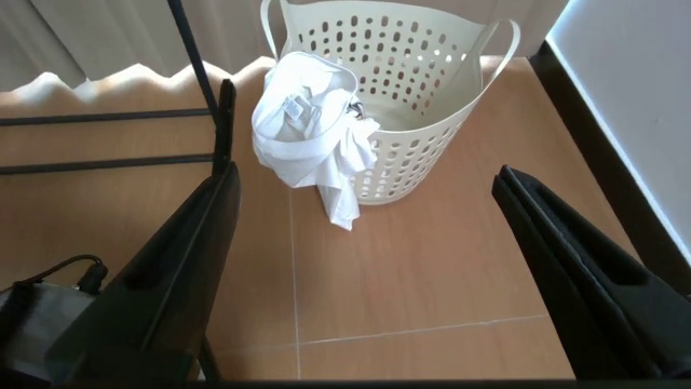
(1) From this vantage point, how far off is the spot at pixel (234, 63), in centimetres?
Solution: Depth: 102.9 centimetres.
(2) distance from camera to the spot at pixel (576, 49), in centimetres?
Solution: I'd say 100.8 centimetres.
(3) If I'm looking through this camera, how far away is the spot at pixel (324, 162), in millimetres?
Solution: It's 577 millimetres away.
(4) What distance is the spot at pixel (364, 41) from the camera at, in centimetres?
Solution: 82.9 centimetres, roughly.
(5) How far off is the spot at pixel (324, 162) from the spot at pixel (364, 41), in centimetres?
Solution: I get 41.0 centimetres.
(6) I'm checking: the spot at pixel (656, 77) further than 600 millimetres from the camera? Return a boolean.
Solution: True
